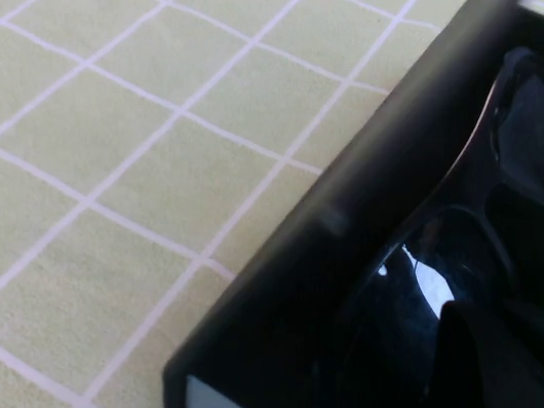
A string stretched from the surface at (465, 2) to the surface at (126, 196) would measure 16.3 cm.
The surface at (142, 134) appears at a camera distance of 19.8 cm.
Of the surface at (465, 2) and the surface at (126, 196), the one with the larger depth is the surface at (465, 2).
